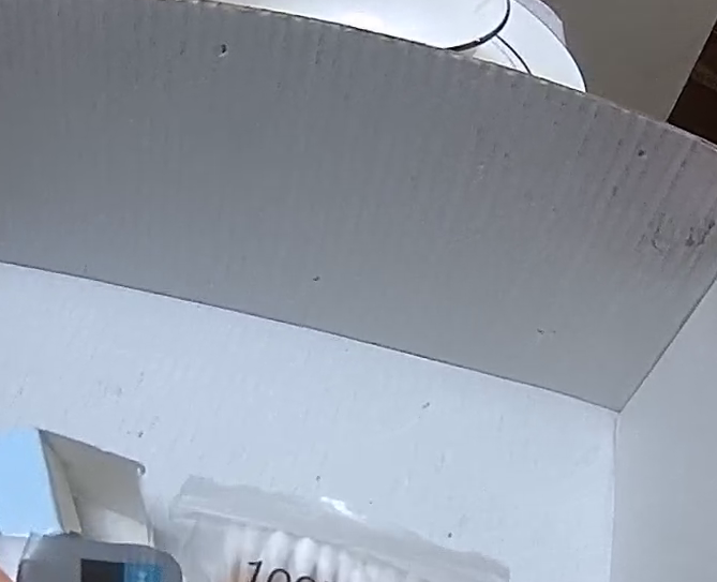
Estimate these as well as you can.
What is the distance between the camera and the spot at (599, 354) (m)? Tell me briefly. About 0.243 metres from the camera.
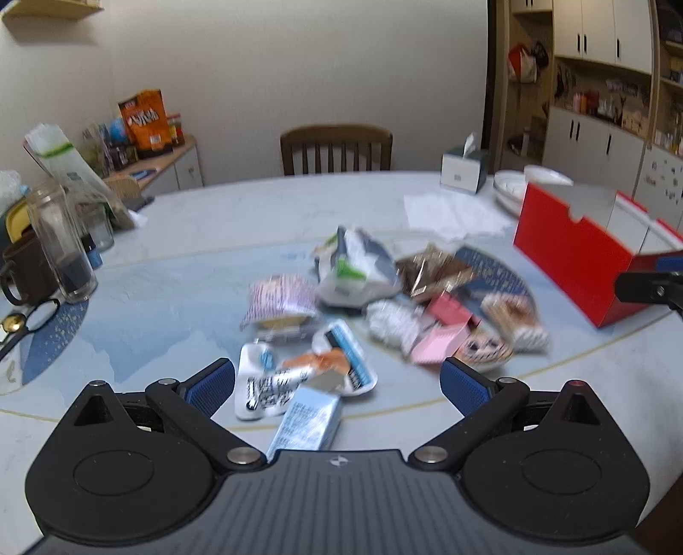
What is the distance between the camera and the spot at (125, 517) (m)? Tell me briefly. About 0.034 metres from the camera.
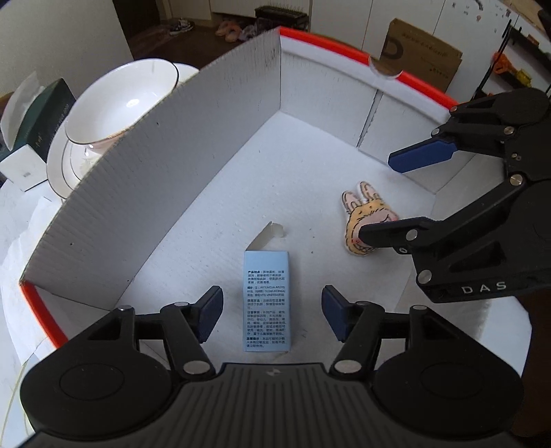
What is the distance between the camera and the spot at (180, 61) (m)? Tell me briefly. About 1.594 metres from the camera.
